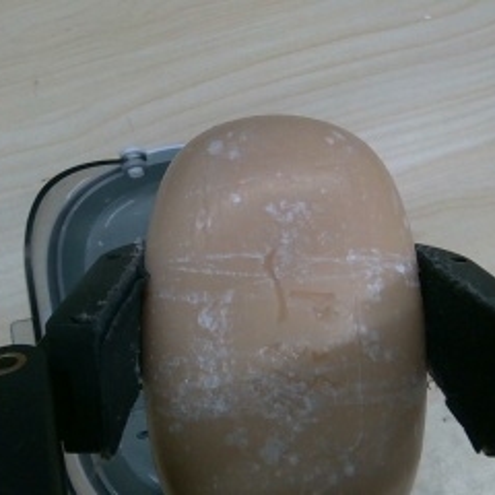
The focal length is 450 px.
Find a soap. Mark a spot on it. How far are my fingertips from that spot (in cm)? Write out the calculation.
Where the fingertips would meet: at (282, 273), depth ≈ 11.2 cm
Soap: at (285, 370), depth ≈ 7.4 cm
Forward = object depth − fingertip depth = 7.4 − 11.2 = -3.8 cm
Right of the fingertips ≈ -0.3 cm
Down from the fingertips ≈ 1.4 cm
Straight-line distance = √(forward² + right² + down²) = √((-3.8)² + (-0.3)² + 1.4²) = 4.1 cm
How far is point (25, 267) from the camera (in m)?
0.19
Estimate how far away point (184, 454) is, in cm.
7.6
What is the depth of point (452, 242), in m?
0.21
